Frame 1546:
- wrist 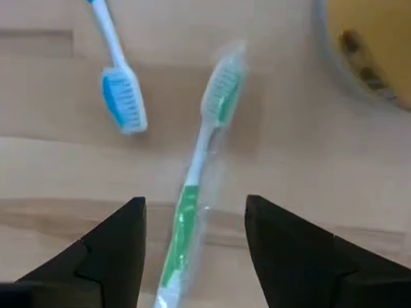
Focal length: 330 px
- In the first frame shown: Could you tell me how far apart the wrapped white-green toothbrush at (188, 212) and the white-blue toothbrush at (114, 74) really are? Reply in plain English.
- It comes to 82 mm.
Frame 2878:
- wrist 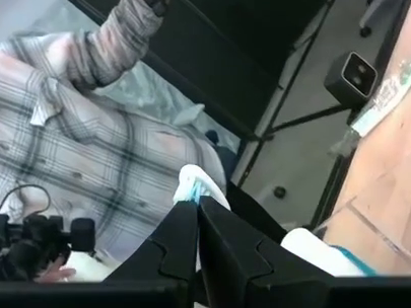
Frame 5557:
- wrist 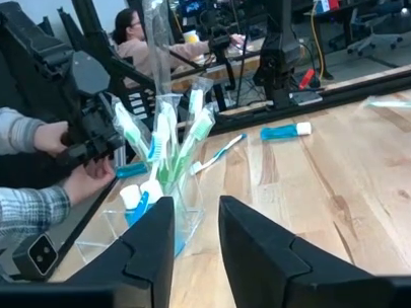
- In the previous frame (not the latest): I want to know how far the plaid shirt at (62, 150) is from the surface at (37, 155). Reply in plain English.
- Close to 50 mm.
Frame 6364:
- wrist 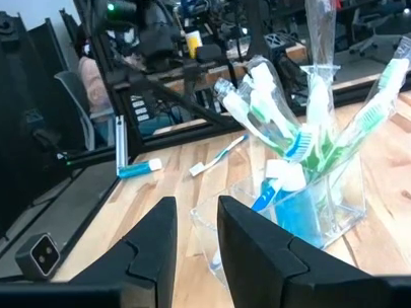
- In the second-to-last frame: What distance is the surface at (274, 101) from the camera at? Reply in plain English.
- 767 mm, roughly.
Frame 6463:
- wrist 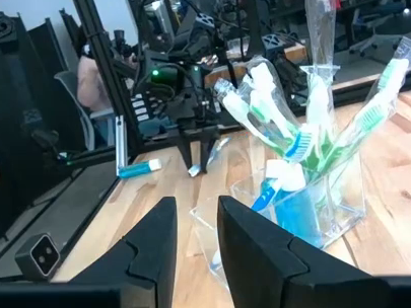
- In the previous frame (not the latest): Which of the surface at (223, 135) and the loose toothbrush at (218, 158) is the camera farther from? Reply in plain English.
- Looks like the surface at (223, 135).
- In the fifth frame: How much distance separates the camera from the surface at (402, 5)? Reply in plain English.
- Looks like 4477 mm.
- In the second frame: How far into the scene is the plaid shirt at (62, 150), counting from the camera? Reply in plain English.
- Estimated at 639 mm.
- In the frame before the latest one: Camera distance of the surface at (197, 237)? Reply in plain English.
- About 429 mm from the camera.
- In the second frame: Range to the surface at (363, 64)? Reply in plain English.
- 393 mm from the camera.
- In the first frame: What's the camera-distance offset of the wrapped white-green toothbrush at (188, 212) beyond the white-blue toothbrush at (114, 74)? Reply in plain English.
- Just about 28 mm.
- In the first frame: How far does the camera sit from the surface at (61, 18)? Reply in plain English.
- The camera is 159 mm from the surface at (61, 18).
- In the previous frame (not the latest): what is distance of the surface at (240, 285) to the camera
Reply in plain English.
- Around 86 mm.
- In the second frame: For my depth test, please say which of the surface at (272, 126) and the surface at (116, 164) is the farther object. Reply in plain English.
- Farther: the surface at (272, 126)
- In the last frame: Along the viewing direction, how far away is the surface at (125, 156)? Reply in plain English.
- It's 748 mm away.
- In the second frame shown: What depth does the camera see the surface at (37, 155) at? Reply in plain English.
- It's 623 mm away.
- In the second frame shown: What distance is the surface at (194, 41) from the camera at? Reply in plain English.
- About 2655 mm from the camera.
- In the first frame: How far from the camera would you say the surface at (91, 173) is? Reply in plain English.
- I'd estimate 178 mm.
